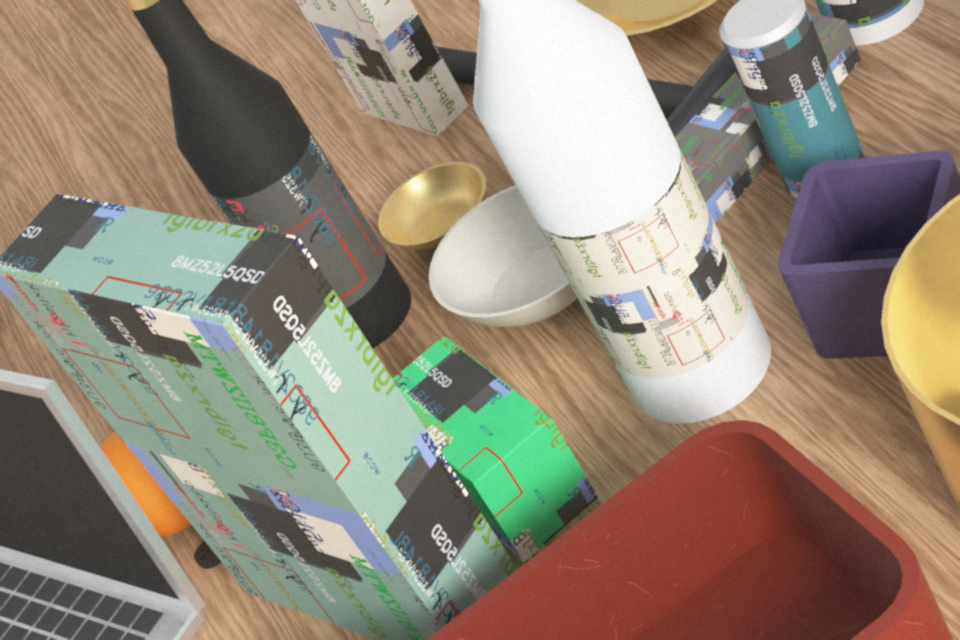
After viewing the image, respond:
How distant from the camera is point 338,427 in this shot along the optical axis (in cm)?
96.1

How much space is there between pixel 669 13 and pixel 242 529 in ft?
1.796

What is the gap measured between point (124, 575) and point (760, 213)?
0.458 metres

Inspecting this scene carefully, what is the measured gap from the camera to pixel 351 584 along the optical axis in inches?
42.16

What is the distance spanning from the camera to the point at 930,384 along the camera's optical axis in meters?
1.015

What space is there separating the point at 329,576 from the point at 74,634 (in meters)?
0.223

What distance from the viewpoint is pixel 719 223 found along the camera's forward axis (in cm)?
125.0

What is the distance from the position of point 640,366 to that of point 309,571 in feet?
0.721

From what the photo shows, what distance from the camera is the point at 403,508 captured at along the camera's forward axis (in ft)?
3.298

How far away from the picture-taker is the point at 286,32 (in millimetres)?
1663

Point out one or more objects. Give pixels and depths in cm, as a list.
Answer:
- bowl (499, 266): 130.3 cm
- box (257, 412): 95.4 cm

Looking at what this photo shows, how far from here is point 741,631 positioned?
3.318 feet

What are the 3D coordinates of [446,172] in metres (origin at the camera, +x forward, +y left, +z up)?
(1.386, 0.024, 0.105)

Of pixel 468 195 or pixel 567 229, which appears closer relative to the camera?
pixel 567 229

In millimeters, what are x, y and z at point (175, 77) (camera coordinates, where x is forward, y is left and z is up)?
(1189, 185, 147)

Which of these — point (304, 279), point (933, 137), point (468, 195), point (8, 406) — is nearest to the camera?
point (304, 279)

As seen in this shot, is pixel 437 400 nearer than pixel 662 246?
No

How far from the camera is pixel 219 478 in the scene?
106.0 centimetres
